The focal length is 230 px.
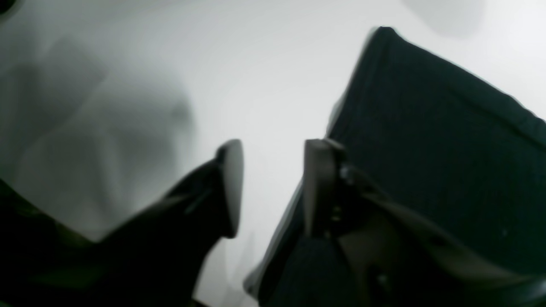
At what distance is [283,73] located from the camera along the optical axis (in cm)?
26.0

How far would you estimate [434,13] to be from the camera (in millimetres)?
296

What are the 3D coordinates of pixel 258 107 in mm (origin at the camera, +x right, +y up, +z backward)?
(-21, 52, -249)

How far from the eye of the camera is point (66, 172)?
0.215 meters

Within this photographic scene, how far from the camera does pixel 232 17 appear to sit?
0.889 feet

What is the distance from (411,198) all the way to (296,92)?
0.511 ft

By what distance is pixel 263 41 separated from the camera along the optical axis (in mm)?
266

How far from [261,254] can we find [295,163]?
0.093m

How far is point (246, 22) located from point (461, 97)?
0.862ft

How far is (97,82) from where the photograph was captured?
0.770 ft

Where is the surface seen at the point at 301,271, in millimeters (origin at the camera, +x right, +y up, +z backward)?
(21, -101, -203)

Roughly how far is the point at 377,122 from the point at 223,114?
16.4 centimetres

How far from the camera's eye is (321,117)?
0.828 ft

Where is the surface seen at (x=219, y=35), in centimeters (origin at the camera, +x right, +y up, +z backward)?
(-6.6, 13.8, -26.3)

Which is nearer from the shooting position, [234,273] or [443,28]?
[234,273]

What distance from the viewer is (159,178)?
22.4cm

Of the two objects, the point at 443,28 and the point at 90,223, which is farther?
the point at 443,28

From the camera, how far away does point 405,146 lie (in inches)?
9.25

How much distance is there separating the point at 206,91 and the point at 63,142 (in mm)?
143

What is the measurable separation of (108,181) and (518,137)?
43.4cm
